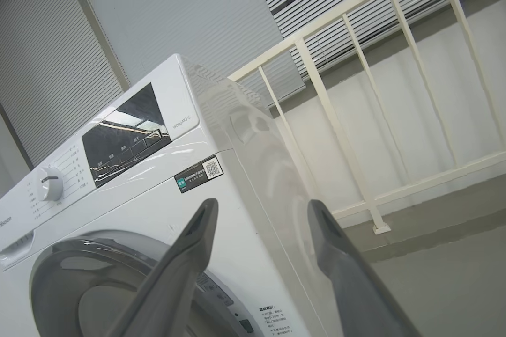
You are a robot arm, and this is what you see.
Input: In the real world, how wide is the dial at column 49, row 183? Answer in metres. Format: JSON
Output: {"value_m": 0.041}
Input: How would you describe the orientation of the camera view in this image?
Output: Noticeably tilted
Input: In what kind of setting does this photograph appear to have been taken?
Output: An indoor room with a railing and blinds
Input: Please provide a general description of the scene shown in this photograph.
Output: A white front-loading washing machine with a dark display panel, a round knob and a round door stands on the left, viewed at a tilt. To its right is a cream-coloured railing in front of a pale wall, with slatted blinds visible above. Two dark gripper fingers extend into the view from the bottom.
